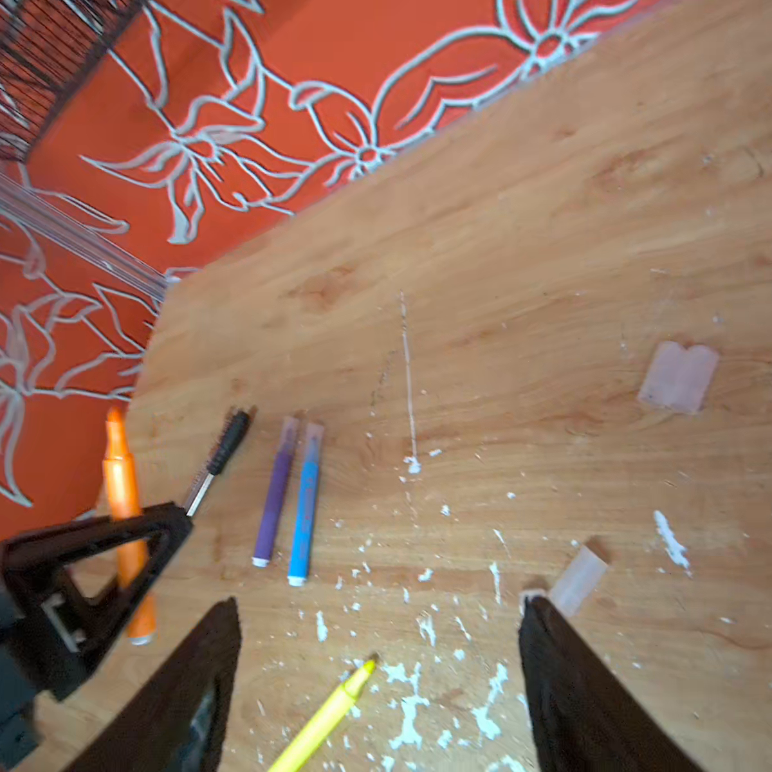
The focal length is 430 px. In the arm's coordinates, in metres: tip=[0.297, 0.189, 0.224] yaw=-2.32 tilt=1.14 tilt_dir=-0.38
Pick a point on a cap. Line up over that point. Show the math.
Cap: pixel (579, 578)
Going straight down, the gripper lands at: (610, 638)
Gap right in the image ~ -0.008 m
Gap up in the image ~ 0.028 m
Image right, in the arm's axes = (cos(yaw), sin(yaw)) = (cos(-2.32), sin(-2.32)) = (-0.681, -0.732)
Image up, in the arm's axes = (-sin(yaw), cos(yaw)) = (0.732, -0.681)
Move = gap right * image right + gap up * image up = -0.008 * (-0.681, -0.732) + 0.028 * (0.732, -0.681) = (0.026, -0.013) m
Goal = tip + move = (0.297, 0.189) + (0.026, -0.013) = (0.323, 0.176) m
Length of the move = sqrt(0.026**2 + (-0.013)**2) = 0.029 m
Lined up to begin with (within 0.02 m)? 0.029 >= 0.02, so no
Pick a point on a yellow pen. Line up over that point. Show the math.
Yellow pen: pixel (325, 715)
Going straight down, the gripper lands at: (610, 638)
Gap right in the image ~ -0.195 m
Gap up in the image ~ -0.041 m
Image right, in the arm's axes = (cos(yaw), sin(yaw)) = (cos(-2.32), sin(-2.32)) = (-0.681, -0.732)
Image up, in the arm's axes = (-sin(yaw), cos(yaw)) = (0.732, -0.681)
Move = gap right * image right + gap up * image up = -0.195 * (-0.681, -0.732) + (-0.041) * (0.732, -0.681) = (0.103, 0.171) m
Goal = tip + move = (0.297, 0.189) + (0.103, 0.171) = (0.400, 0.360) m
Length of the move = sqrt(0.103**2 + 0.171**2) = 0.200 m
Lined up to begin with (within 0.02 m)? 0.200 >= 0.02, so no
